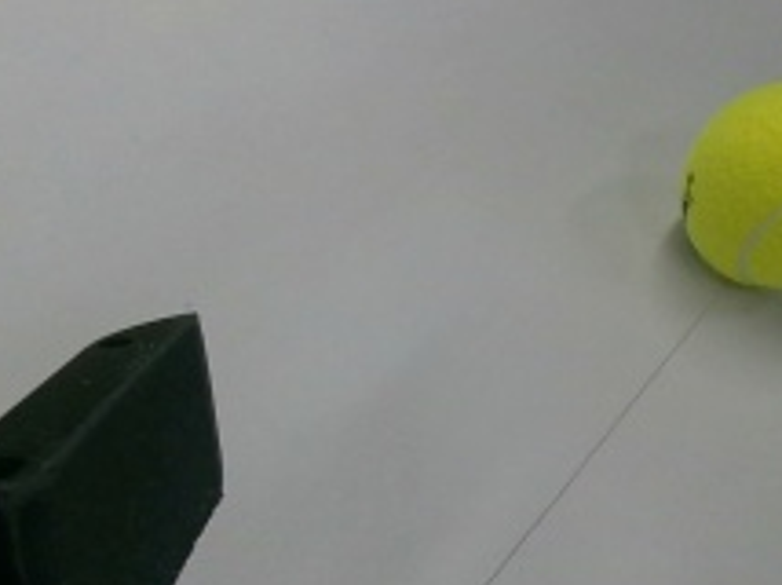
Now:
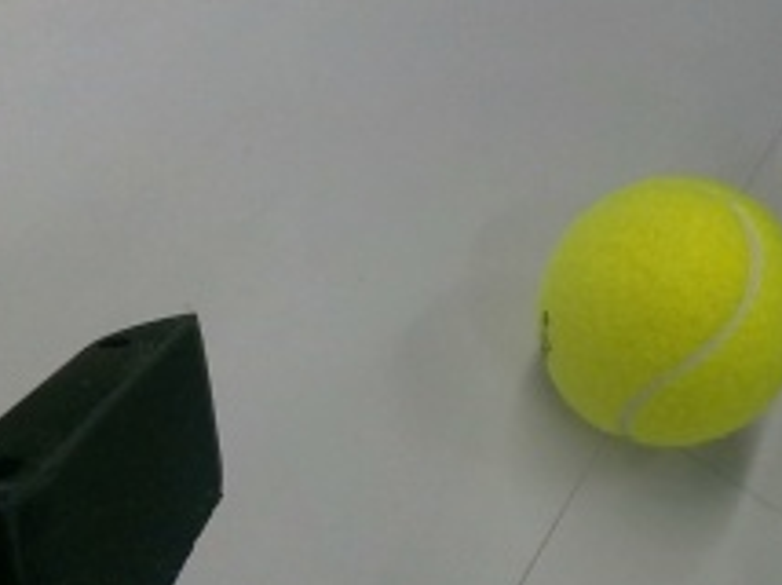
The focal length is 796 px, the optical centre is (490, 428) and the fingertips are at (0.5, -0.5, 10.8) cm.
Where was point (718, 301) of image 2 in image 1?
out of view
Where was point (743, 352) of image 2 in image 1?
out of view
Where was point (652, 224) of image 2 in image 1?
[778, 103]
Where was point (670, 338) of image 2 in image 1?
out of view
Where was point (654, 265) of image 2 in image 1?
[779, 128]
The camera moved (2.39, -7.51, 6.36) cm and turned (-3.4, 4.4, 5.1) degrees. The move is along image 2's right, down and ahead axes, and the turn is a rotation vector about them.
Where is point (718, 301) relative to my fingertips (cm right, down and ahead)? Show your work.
Same point in image 1: out of view, so can't triangulate
Depth ≈ 17.1 cm
Right of the camera = (x − centre x) × depth / focal length = (718 − 490) × 17.1 / 796 = 4.9 cm
Down from the camera = (y − centre y) × depth / focal length = (301 − 428) × 17.1 / 796 = -2.7 cm
Offset = (right, down, depth) − fingertips = (4.9, -2.7, 17.1) − (0.5, -0.5, 10.8) = (4.4, -2.2, 6.3) cm
Would the fingertips close on that exact spot? no
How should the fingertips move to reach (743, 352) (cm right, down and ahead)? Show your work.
Same point in image 1: out of view, so can't triangulate
Depth ≈ 17.5 cm
Right of the camera = (x − centre x) × depth / focal length = (743 − 490) × 17.5 / 796 = 5.6 cm
Down from the camera = (y − centre y) × depth / focal length = (352 − 428) × 17.5 / 796 = -1.7 cm
Offset = (right, down, depth) − fingertips = (5.6, -1.7, 17.5) − (0.5, -0.5, 10.8) = (5.1, -1.2, 6.7) cm
Would the fingertips close on that exact spot? no
